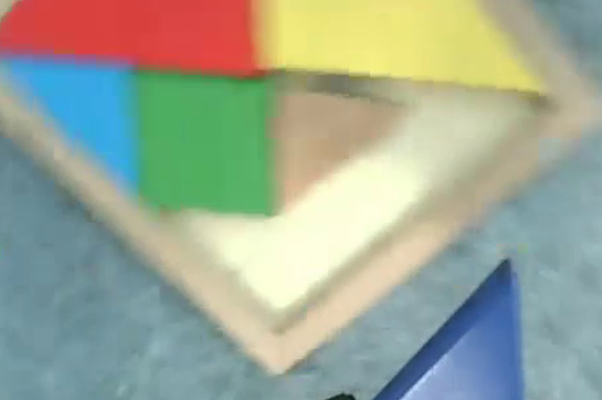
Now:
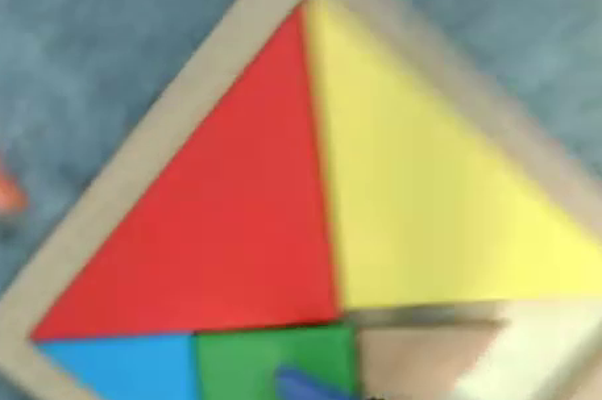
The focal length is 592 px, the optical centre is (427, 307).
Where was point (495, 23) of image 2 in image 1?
out of view
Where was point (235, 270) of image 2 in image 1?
[171, 9]
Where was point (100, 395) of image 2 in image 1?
[45, 112]
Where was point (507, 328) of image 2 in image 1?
[418, 113]
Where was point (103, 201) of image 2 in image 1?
out of view
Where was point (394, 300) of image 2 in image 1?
[316, 65]
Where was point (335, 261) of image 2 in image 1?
[264, 16]
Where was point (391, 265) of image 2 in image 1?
[317, 29]
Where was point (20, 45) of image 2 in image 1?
out of view
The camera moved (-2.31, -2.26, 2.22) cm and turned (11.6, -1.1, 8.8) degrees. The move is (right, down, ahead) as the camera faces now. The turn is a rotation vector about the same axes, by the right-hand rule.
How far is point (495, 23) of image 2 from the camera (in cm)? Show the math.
Match in image 1: out of view, so can't triangulate
Estimated depth ~ 13.5 cm
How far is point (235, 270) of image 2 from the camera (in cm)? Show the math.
Match in image 1: (171, 9)
Lens distortion: small
Corrected for the turn = (171, 9) rotated by (-11.6, 1.1, -8.8) degrees = (171, 186)
Shift in y = 186 - 270 = -84 px
Pixels from centre = 186 - 307 = -121 px
Depth = (focal length * move down - pixels from centre * move ahead) / shift = (592 * (-2.26) - (-121) * 2.22) / (-84) = (-1337.92 - (-268.62)) / (-84) = -1069.3 / (-84) = 12.7 cm
